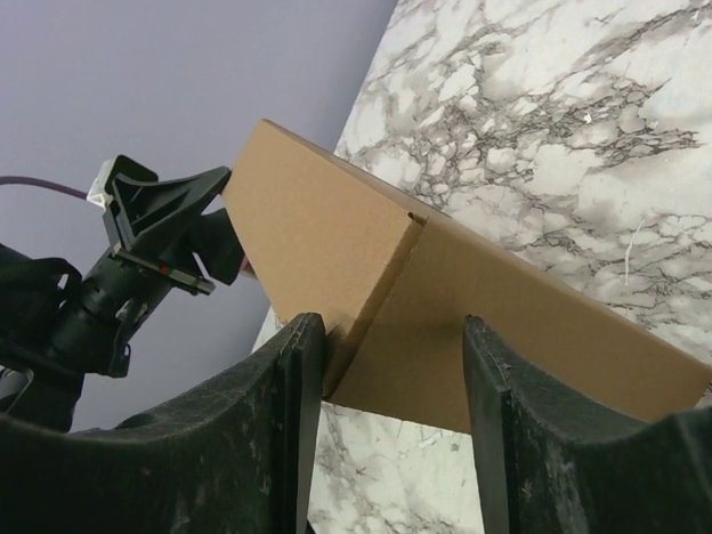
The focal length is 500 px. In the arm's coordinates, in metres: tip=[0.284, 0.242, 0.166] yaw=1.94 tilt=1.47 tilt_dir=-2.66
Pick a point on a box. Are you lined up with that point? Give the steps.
Box: at (362, 259)
Spot straight below the gripper: (396, 325)
Error right in the image ~ 0.007 m, ignoring height (the point only appears left of the landing spot because of the viewpoint)
Error up in the image ~ 0.012 m
Image right, in the arm's axes = (cos(yaw), sin(yaw)) = (cos(1.94), sin(1.94)) = (-0.361, 0.933)
Image up, in the arm's axes = (-sin(yaw), cos(yaw)) = (-0.933, -0.361)
Move = error right * image right + error up * image up = 0.007 * (-0.361, 0.933) + 0.012 * (-0.933, -0.361) = (-0.014, 0.002) m
Target = tip + move = (0.284, 0.242) + (-0.014, 0.002) = (0.270, 0.244) m
Length of the move = sqrt((-0.014)**2 + 0.002**2) = 0.014 m
Lined up (within 0.02 m)? 0.014 < 0.02, so yes
